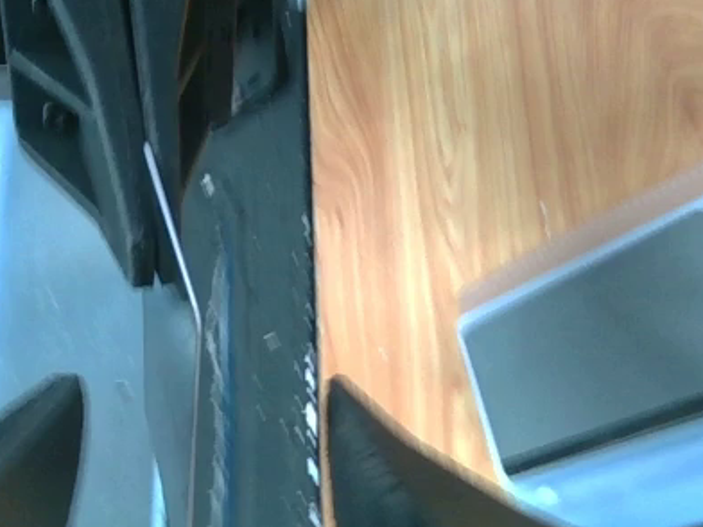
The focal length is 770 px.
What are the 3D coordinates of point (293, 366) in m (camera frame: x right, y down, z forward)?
(-0.029, 0.049, 0.362)

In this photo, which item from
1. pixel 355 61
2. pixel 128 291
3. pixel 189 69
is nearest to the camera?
pixel 189 69

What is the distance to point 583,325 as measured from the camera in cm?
25.0

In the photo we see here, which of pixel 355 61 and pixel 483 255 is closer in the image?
pixel 483 255

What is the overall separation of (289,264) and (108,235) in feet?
0.73

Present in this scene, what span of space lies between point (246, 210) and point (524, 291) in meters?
0.20

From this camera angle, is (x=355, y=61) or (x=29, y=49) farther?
(x=355, y=61)

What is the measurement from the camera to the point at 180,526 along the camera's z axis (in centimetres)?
38.7

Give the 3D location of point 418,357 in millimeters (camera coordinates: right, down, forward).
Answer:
(25, 37, 311)

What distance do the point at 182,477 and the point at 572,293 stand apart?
0.23m

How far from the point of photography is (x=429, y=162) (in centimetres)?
33.5

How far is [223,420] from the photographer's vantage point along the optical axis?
377mm

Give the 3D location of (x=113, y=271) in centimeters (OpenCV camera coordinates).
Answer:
(-16.5, 0.5, 51.7)

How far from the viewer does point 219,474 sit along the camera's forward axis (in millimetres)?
374

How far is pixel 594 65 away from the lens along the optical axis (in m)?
0.29

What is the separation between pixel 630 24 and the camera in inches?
11.18

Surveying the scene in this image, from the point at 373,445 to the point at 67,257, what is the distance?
53.0 cm

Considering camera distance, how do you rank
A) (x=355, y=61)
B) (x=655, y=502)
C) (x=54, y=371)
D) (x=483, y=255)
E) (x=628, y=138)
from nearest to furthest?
(x=655, y=502), (x=628, y=138), (x=483, y=255), (x=355, y=61), (x=54, y=371)

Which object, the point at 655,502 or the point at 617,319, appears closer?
the point at 655,502

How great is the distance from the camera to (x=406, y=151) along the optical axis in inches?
13.61

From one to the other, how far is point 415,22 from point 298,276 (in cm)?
12.9

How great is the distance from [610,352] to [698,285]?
3.0cm

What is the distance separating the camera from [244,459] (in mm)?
371
